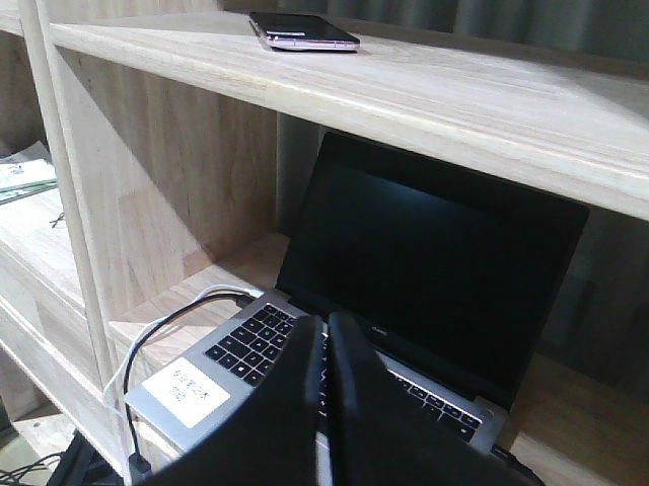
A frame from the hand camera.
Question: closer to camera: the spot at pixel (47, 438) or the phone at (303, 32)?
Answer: The phone at (303, 32).

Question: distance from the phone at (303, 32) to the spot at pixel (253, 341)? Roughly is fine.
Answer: 334 millimeters.

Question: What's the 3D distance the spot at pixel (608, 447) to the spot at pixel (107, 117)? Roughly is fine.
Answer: 589 millimeters.

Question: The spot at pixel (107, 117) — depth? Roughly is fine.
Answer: 511 millimeters.

